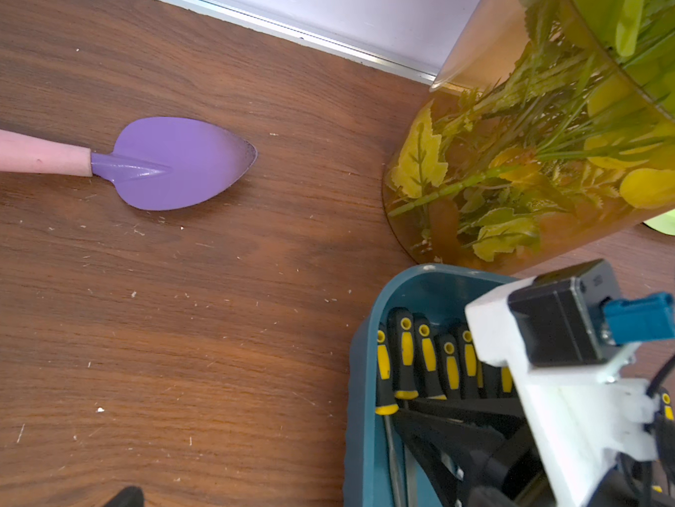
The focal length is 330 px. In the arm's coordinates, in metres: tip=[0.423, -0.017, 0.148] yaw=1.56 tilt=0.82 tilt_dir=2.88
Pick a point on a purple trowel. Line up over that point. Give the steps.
Purple trowel: at (175, 160)
Spot straight below the gripper: (251, 453)
Gap right in the picture: about -0.066 m
Gap up in the picture: about 0.194 m
Picture right, in the arm's axes = (cos(yaw), sin(yaw)) = (cos(1.56), sin(1.56)) = (0.011, 1.000)
Picture up, in the arm's axes = (-sin(yaw), cos(yaw)) = (-1.000, 0.011)
Move = gap right * picture right + gap up * picture up = -0.066 * (0.011, 1.000) + 0.194 * (-1.000, 0.011) = (-0.195, -0.064) m
Goal = tip + move = (0.423, -0.017) + (-0.195, -0.064) = (0.228, -0.081) m
Distance to move = sqrt((-0.195)^2 + (-0.064)^2) = 0.205 m
Lined up before moving (within 0.02 m)? 0.205 >= 0.02, so no
